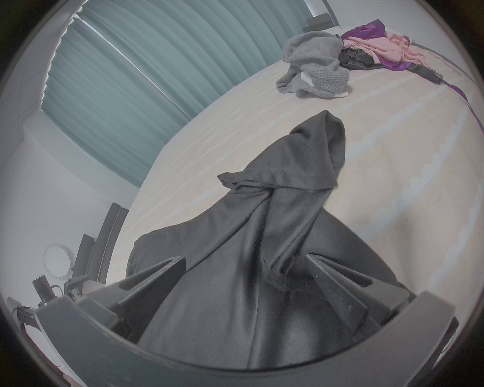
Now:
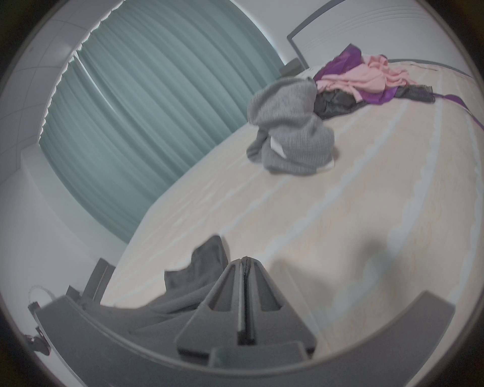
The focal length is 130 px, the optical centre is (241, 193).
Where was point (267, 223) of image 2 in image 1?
[298, 121]
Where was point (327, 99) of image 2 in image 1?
[350, 54]
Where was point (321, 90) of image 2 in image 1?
[346, 47]
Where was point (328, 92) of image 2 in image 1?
[352, 50]
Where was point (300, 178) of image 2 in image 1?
[323, 100]
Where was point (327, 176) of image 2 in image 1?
[341, 100]
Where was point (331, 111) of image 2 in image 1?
[352, 64]
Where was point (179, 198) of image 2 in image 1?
[202, 128]
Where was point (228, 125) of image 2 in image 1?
[247, 68]
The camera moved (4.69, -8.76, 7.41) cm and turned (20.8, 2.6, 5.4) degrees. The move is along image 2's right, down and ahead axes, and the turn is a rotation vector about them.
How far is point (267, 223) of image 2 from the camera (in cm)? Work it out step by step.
In image 1: (298, 121)
Lens distortion: too large to triangulate
Estimated depth ≈ 15.3 cm
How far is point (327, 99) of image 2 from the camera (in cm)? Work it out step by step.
In image 1: (350, 54)
Lens distortion: too large to triangulate
Estimated depth ≈ 22.8 cm
